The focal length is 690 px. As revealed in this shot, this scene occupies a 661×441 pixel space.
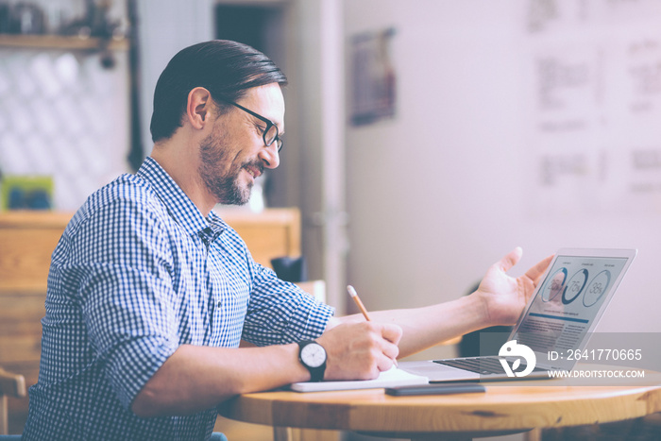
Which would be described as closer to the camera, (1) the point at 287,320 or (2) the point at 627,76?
(1) the point at 287,320

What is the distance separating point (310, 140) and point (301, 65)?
2.01ft

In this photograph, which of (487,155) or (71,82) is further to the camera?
(71,82)

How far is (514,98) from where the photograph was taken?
3.21 m

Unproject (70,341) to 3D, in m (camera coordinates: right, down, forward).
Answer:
(-0.44, 0.20, 1.15)

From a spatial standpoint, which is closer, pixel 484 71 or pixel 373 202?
pixel 484 71

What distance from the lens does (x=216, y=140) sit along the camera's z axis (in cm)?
136

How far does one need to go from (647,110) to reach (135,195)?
2171 millimetres

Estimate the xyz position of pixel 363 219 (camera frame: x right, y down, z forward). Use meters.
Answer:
(0.20, -0.01, 4.25)

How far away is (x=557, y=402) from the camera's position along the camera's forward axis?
0.97 m

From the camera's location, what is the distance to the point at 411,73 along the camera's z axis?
3842 millimetres

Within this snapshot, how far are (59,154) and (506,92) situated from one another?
2.58 m

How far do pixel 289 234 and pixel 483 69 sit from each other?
1297 mm

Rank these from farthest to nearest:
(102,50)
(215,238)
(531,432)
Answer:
(102,50) → (531,432) → (215,238)

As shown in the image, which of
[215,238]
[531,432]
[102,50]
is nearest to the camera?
[215,238]

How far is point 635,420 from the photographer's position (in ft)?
8.38

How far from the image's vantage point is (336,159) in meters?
3.80

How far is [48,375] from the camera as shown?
3.88 ft

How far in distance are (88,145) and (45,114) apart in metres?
0.29

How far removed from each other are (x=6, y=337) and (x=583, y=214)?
2578 millimetres

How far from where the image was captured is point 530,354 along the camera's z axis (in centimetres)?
133

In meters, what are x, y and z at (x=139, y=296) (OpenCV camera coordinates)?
(-0.29, 0.12, 1.04)

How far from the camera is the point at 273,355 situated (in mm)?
1097
